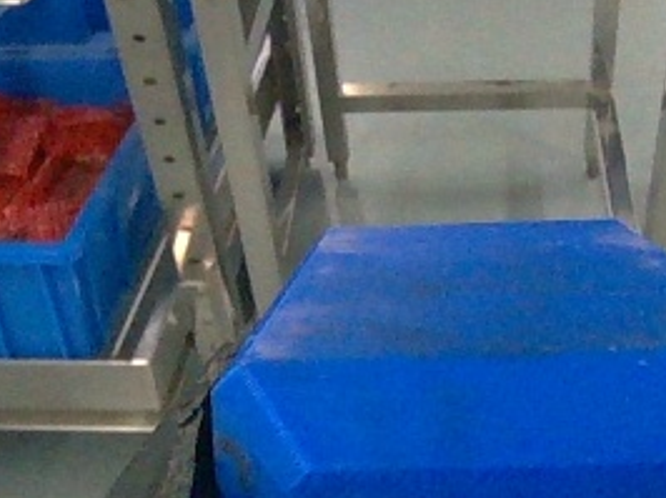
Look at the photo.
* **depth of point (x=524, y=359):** 8cm.
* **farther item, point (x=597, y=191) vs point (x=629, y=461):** Point (x=597, y=191).
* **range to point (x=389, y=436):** 7cm.
